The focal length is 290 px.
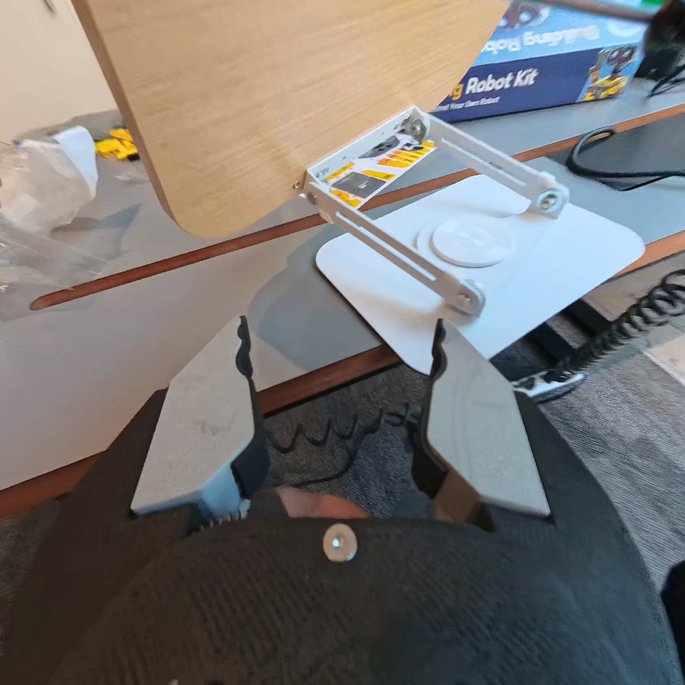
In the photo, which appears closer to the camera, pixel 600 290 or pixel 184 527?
pixel 184 527

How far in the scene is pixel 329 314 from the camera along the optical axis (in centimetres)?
21.9

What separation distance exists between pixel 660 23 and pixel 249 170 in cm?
16.7

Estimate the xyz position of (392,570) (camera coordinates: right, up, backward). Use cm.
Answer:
(0.8, -3.7, -4.7)

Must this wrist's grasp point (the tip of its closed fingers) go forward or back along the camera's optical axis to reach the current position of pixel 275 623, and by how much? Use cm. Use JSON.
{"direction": "back", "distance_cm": 11.1}

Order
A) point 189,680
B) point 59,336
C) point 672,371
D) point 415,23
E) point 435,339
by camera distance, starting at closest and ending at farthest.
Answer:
point 189,680, point 435,339, point 415,23, point 59,336, point 672,371

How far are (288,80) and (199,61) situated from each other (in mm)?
50

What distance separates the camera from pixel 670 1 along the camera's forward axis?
3.16 inches

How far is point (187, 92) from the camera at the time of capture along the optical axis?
4.26 inches

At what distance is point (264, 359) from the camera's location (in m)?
0.201

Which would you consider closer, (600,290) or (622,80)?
(622,80)

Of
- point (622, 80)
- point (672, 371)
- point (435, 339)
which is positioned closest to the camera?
point (435, 339)

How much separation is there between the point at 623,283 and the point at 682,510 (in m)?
0.775

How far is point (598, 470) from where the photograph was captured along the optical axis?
28.83 inches

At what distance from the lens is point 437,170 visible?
0.331m

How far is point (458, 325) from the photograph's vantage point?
0.198 metres

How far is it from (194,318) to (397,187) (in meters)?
0.251

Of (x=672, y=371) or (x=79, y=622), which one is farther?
(x=672, y=371)

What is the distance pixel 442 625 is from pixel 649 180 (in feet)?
1.379

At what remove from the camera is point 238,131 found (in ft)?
0.458

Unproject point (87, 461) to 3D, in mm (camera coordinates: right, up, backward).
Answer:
(-152, -71, -171)

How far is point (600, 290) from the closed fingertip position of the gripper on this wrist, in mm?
1328

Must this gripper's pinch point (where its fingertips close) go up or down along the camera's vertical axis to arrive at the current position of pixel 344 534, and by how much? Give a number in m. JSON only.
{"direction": "down", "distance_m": 0.050}

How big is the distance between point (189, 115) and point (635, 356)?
1.265m

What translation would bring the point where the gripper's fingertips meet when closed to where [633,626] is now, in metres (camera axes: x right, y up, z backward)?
(0.045, -0.058, 0.108)

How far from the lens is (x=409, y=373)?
940 mm

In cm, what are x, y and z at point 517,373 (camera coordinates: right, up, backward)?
(55.4, -9.6, -90.8)
